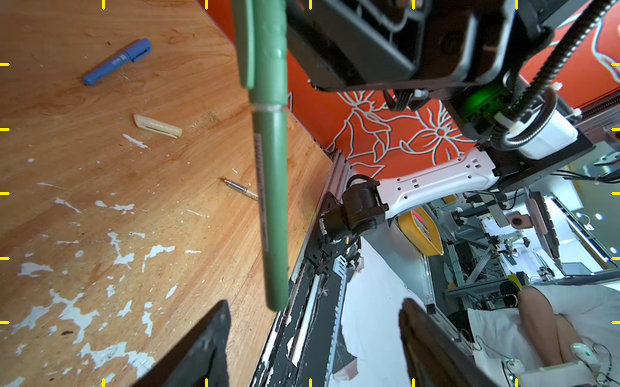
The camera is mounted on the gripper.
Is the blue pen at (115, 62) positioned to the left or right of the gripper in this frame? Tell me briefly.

It's left for the blue pen at (115, 62).

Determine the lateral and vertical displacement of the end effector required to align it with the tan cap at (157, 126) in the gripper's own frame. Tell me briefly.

You'd go 22.1 centimetres to the left and 2.0 centimetres up.

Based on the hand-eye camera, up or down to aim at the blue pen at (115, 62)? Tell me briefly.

The answer is up.

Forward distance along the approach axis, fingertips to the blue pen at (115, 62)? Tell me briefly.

29.0 centimetres more.

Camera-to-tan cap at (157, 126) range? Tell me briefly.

31.1 centimetres from the camera.

